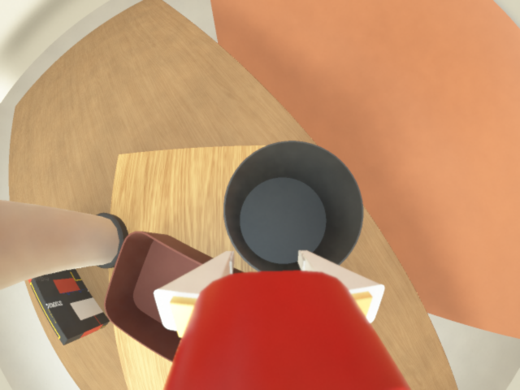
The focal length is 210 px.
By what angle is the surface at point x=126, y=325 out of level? 90°
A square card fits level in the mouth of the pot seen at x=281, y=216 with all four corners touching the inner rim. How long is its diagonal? 5.2 in
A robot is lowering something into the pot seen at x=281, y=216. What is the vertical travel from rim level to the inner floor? 4.1 in
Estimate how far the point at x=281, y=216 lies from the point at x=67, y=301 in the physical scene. 14.3 in
